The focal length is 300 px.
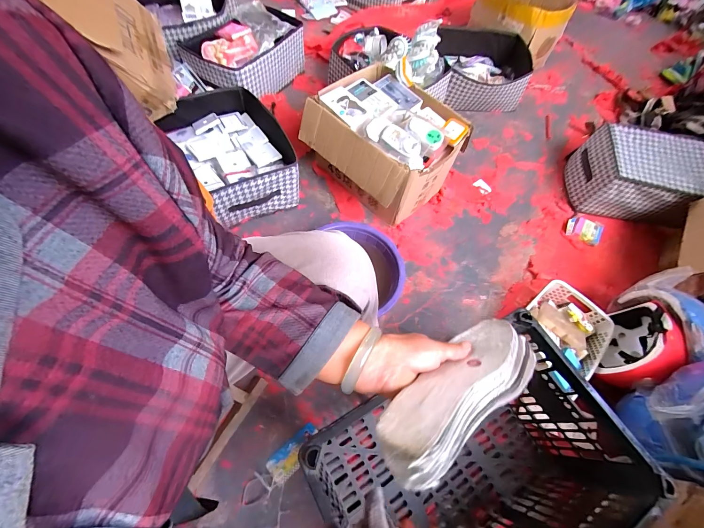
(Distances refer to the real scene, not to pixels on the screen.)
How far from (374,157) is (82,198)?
724 millimetres

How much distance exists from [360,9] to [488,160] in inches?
47.92

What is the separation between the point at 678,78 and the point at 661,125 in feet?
2.047

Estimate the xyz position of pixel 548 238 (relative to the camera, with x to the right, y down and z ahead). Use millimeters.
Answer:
(675, -86, 1039)

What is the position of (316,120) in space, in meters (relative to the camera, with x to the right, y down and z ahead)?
(-0.101, -0.414, 0.871)

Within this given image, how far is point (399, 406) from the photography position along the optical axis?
0.917 ft

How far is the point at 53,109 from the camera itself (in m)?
0.134

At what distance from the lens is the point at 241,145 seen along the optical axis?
1020 mm

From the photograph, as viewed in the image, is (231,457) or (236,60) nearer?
(231,457)

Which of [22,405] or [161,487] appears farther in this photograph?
[161,487]

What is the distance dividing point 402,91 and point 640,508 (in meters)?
1.043

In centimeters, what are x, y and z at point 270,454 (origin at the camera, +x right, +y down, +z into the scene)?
(-18.0, 42.2, 66.7)

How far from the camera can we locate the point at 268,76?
1236 millimetres

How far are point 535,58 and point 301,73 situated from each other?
112.2cm

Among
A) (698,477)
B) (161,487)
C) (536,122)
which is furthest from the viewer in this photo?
(536,122)

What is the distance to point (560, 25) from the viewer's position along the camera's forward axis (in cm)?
132.8

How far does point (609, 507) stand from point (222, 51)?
5.623 feet

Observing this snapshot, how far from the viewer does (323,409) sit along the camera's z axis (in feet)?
2.367

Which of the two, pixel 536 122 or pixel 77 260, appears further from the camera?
pixel 536 122

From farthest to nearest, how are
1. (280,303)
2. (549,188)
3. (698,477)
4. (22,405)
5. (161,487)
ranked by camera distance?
(549,188), (698,477), (280,303), (161,487), (22,405)

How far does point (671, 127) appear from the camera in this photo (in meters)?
1.209

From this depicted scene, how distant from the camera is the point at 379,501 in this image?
269 mm

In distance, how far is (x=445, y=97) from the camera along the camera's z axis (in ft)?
4.114
